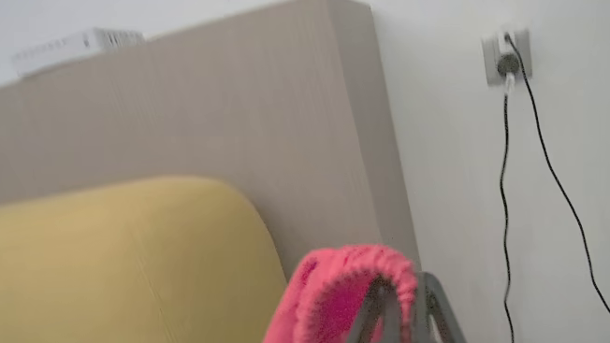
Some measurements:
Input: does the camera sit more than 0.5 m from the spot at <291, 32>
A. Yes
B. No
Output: A
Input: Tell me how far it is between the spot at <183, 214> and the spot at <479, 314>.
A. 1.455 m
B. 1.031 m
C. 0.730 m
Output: C
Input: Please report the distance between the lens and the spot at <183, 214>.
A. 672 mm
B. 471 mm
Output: A
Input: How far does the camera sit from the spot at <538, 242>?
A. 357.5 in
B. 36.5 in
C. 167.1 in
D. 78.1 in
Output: B
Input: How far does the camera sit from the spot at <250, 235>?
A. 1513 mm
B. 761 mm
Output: B
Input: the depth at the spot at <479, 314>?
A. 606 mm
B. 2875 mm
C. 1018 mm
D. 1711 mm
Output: C
